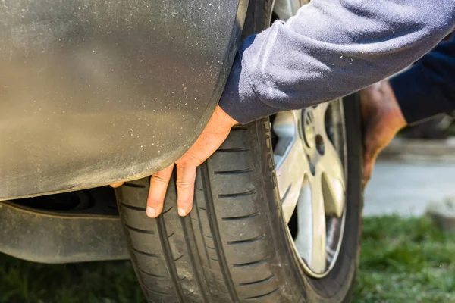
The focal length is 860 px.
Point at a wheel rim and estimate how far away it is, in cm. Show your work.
Pixel: (312, 182)
Opposite edges: (309, 107), (318, 276)
Apparent size = sqrt((318 - 309)**2 + (276 - 107)**2) = 169 px
Physical size ~ 24.0 cm
Depth = focal length * physical size / apparent size = 860 * 24.0 / 169 = 122.1 cm
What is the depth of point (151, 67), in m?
0.85
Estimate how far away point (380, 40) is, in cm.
88.0
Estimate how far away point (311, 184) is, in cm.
123.3
